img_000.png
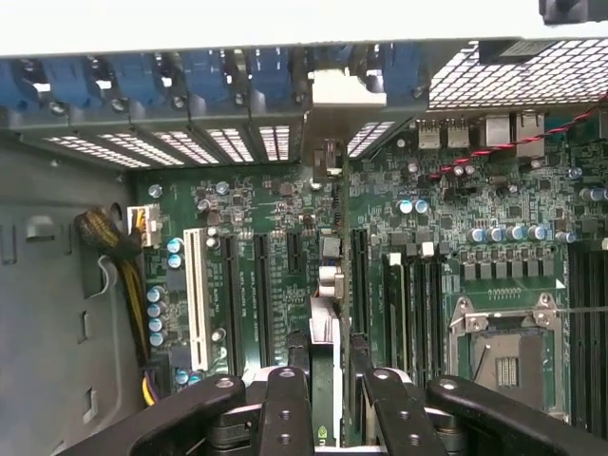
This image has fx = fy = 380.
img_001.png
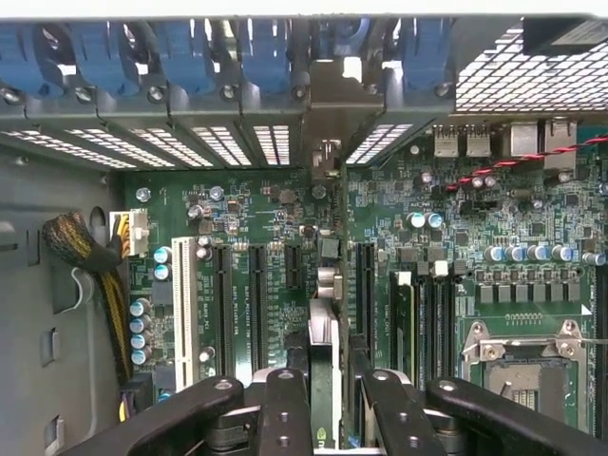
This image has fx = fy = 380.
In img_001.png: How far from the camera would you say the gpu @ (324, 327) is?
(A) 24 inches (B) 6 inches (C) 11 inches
B
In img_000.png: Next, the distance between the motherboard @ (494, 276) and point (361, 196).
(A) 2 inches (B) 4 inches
B
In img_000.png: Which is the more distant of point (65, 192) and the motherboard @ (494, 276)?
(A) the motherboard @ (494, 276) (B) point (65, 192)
A
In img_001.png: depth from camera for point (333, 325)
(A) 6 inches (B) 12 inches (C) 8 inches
A
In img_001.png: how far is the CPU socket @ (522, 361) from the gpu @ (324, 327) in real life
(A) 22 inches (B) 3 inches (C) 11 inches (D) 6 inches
D
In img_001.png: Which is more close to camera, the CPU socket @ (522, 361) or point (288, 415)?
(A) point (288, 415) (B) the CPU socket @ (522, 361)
A
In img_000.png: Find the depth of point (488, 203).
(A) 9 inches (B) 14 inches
A
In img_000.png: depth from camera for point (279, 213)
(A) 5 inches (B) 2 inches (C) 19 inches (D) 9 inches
D
